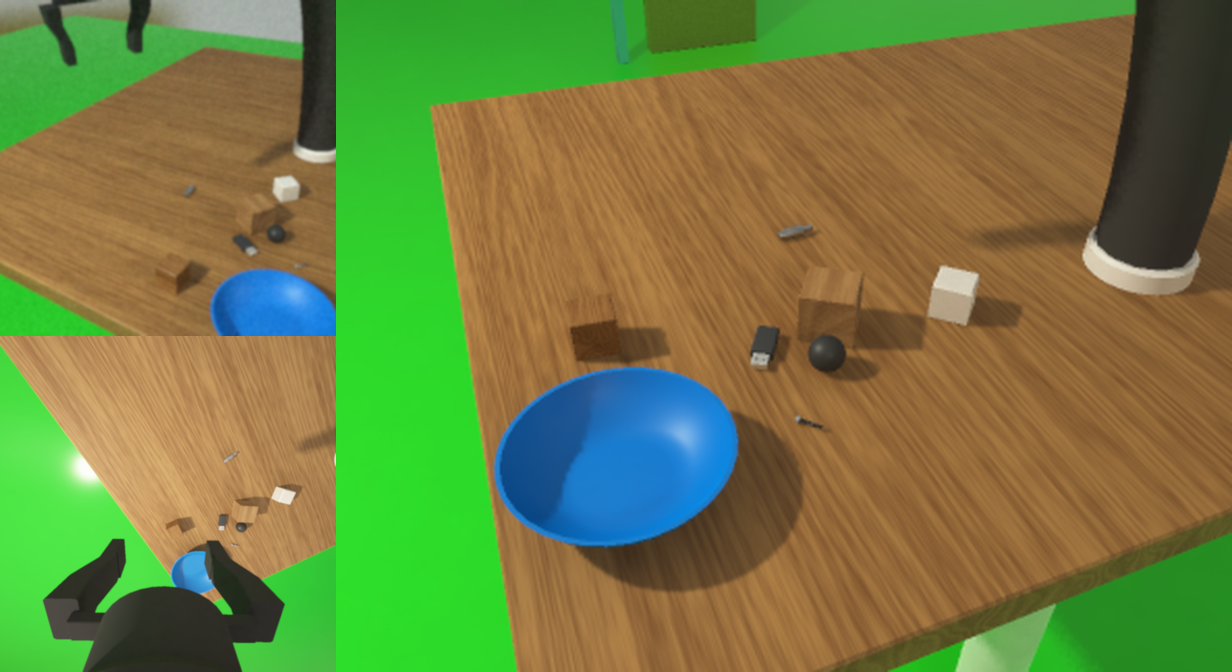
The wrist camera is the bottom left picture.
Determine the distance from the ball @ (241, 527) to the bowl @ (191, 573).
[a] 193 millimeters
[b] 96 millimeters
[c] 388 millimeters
a
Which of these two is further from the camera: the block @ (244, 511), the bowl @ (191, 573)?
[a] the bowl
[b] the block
a
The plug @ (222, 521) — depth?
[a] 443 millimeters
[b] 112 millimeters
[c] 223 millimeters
a
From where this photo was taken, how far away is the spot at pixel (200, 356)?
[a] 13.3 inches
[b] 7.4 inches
a
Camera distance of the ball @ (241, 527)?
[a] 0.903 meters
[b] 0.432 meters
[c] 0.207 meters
b
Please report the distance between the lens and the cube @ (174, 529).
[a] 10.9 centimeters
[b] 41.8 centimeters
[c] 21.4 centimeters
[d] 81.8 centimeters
b
